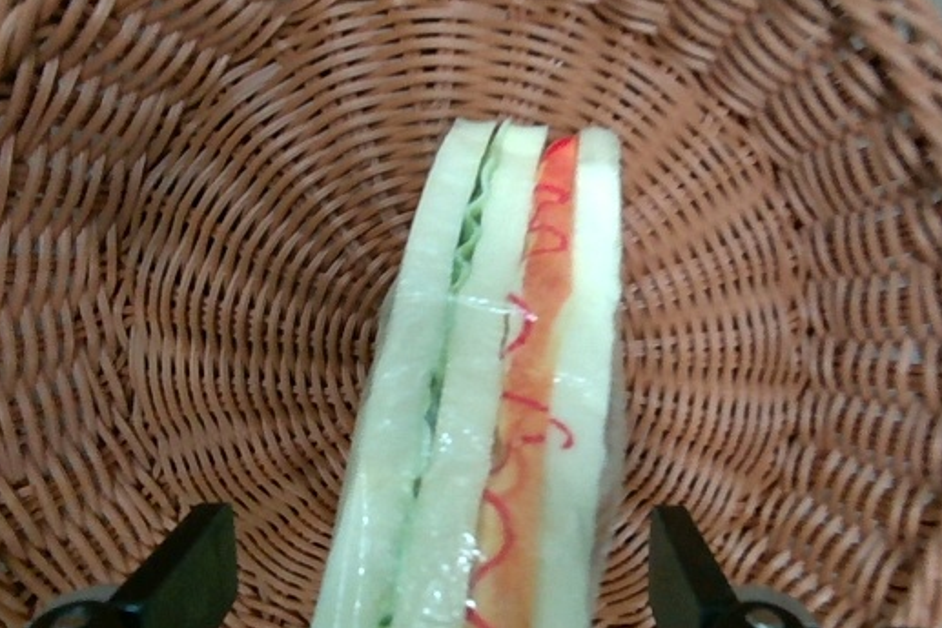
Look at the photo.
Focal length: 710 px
Q1. Compared with the jaws, is the reddish-brown wicker basket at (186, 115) on the left or the right?
A1. left

Q2. How far vertically does the reddish-brown wicker basket sit from the gripper's forward line, in the gripper's own frame in metres?
A2. up 0.095 m

Q3. With 0.04 m more along my pointing direction, would I still be short of the reddish-brown wicker basket?
A3. yes

